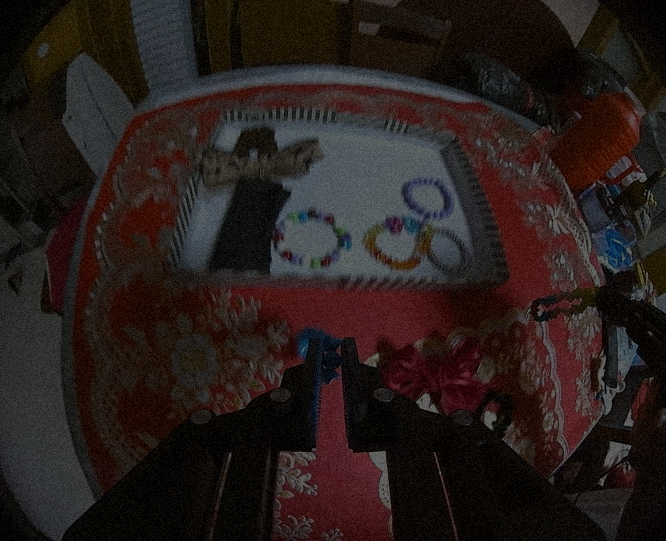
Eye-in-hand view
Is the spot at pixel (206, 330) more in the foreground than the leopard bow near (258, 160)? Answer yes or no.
yes
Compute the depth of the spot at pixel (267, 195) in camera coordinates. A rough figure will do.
9 in
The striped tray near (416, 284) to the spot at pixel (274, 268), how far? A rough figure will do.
5 in
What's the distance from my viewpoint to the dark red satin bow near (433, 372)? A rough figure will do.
8 in
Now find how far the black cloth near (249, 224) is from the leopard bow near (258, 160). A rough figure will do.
4 in
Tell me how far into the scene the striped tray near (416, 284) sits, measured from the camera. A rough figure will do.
9 in
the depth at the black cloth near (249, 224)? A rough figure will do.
8 in
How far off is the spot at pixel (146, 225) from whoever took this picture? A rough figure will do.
9 in
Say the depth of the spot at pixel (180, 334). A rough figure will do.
8 in
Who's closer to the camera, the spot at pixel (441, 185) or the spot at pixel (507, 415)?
the spot at pixel (507, 415)
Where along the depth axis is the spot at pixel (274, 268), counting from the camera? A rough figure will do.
9 in
